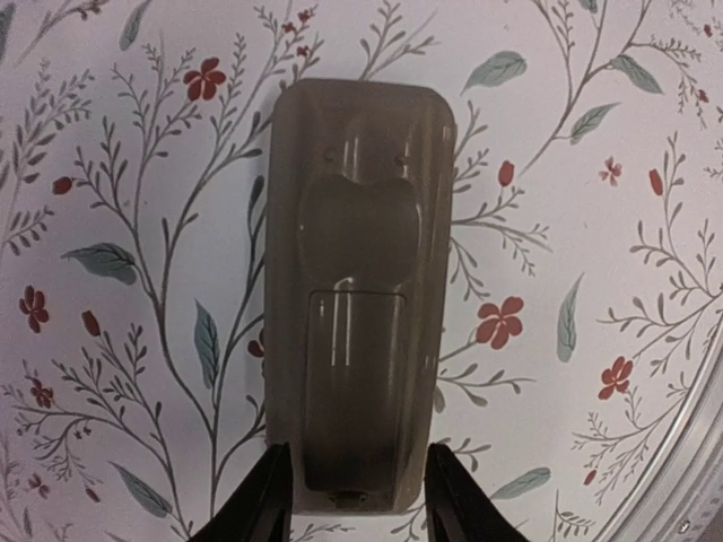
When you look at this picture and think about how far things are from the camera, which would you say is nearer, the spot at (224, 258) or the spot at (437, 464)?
spot at (437, 464)
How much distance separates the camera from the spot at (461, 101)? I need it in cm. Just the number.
11
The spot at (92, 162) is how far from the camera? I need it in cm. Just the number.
11
